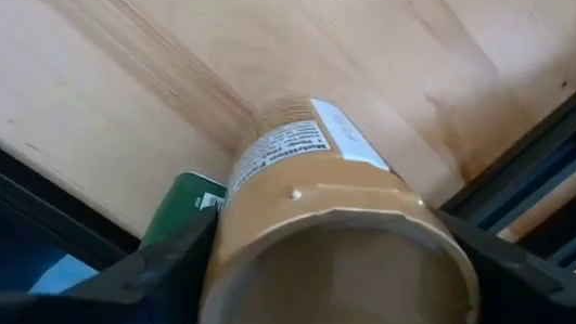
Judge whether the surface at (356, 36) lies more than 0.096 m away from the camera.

yes

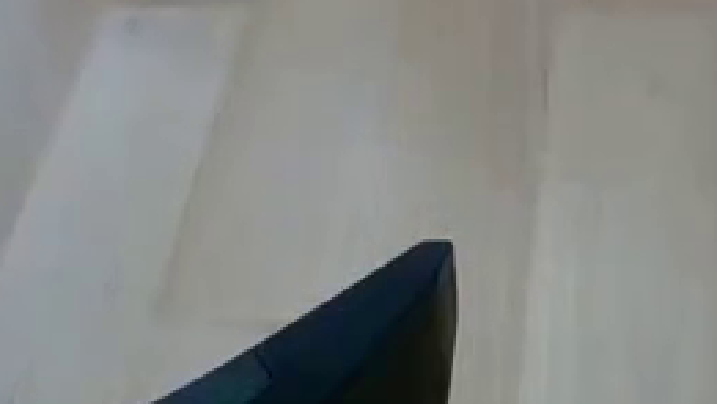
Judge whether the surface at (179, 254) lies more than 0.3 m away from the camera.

no

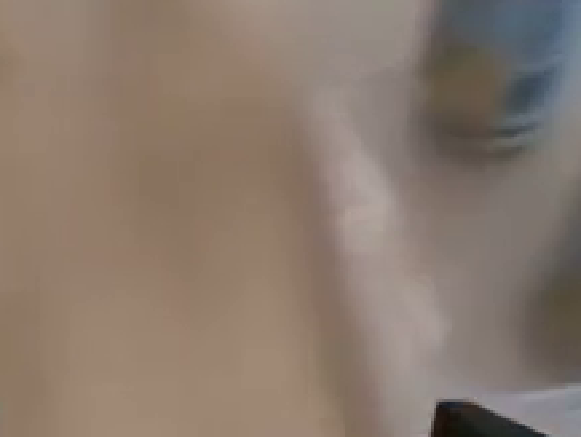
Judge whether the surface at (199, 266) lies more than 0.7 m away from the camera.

no

